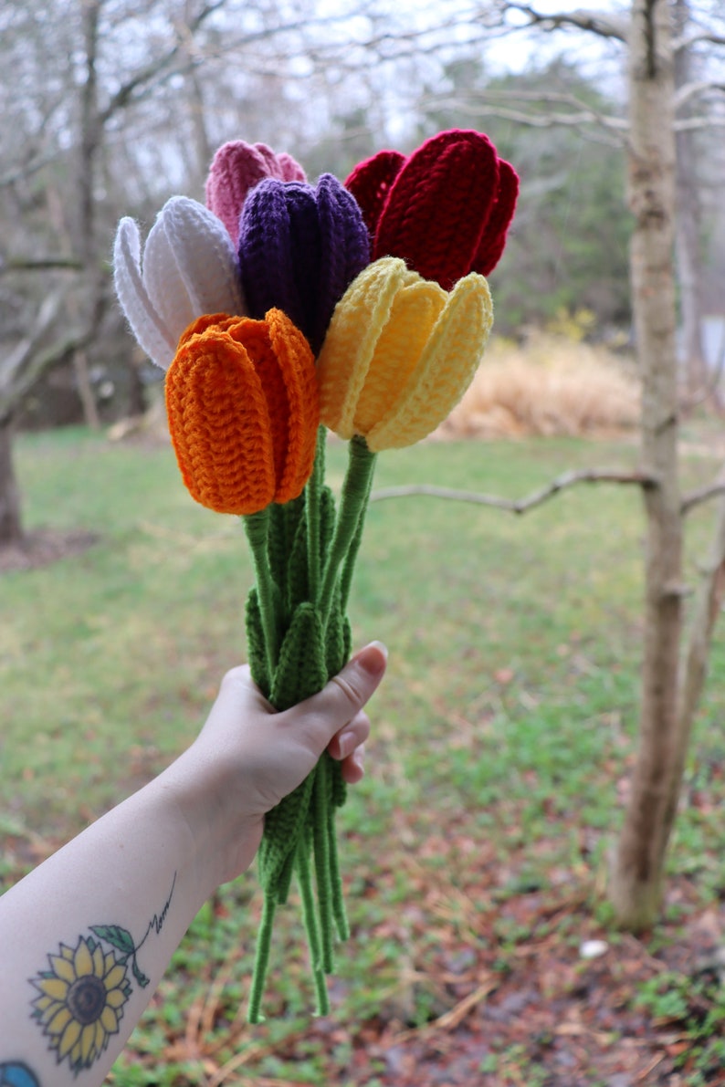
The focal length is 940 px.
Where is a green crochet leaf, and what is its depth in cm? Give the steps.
Location: (285, 695)
Edge pixels: (276, 897), (307, 601)
Size in pixels = sqrt((307 - 276)**2 + (897 - 601)**2) = 298 px
Physical size ~ 14.3 cm
Depth = focal length * physical size / size in pixels = 940 * 14.3 / 298 = 45.1 cm
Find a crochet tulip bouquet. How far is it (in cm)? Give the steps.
Location: (297, 371)
Edge pixels: (257, 1018), (330, 176)
Size in pixels = sqrt((330 - 257)**2 + (1018 - 176)**2) = 845 px
Physical size ~ 34.6 cm
Depth = focal length * physical size / size in pixels = 940 * 34.6 / 845 = 38.5 cm
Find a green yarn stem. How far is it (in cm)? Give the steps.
Location: (292, 675)
Edge pixels: (319, 432), (319, 1014)
Size in pixels = 1014 - 432 = 582 px
Physical size ~ 28.2 cm
Depth = focal length * physical size / size in pixels = 940 * 28.2 / 582 = 45.5 cm
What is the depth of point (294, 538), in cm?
45.1
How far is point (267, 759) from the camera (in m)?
0.434
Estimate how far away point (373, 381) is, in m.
0.382
